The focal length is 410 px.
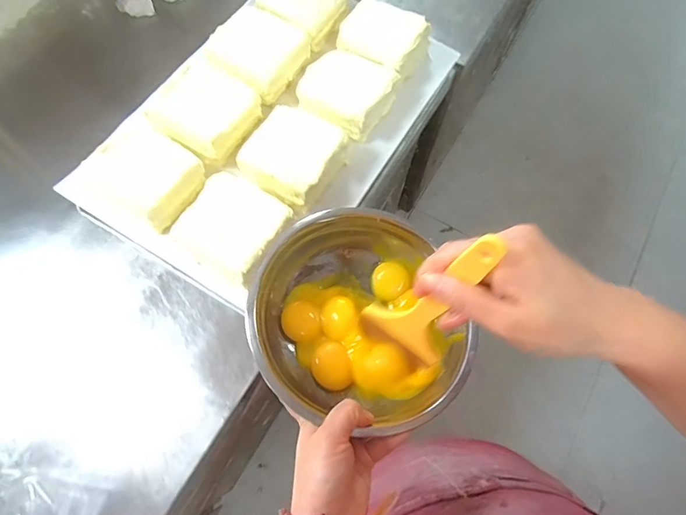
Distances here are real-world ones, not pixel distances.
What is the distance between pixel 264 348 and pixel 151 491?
1.046 feet

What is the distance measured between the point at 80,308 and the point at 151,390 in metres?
0.16

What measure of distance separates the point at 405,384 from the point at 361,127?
39.7 cm

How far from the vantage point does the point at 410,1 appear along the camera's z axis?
0.79m

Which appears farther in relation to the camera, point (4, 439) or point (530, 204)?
point (530, 204)

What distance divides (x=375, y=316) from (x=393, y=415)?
91 millimetres

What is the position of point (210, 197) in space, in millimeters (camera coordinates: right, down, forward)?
(-183, -83, 574)

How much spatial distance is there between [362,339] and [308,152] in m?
0.32

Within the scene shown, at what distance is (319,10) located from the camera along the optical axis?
66.5cm

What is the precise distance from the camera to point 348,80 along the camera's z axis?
0.64 m

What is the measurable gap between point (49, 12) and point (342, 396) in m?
0.87

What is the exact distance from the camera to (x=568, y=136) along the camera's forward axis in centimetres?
148.4

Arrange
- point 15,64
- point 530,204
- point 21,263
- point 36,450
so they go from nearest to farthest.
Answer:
point 36,450
point 21,263
point 15,64
point 530,204

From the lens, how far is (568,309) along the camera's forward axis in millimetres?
229

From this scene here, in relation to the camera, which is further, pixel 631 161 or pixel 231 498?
pixel 631 161

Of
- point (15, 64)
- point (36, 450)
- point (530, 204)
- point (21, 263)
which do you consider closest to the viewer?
point (36, 450)

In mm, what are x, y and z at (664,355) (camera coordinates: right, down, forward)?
(190, 58, 245)

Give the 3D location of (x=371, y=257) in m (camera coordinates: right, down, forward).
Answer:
(0.030, 0.000, 0.427)

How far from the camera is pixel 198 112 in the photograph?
2.007ft

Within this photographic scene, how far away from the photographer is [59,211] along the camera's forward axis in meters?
0.64

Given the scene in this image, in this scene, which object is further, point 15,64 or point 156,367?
point 15,64

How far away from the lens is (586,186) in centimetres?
152.2

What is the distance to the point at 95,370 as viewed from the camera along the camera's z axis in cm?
57.8
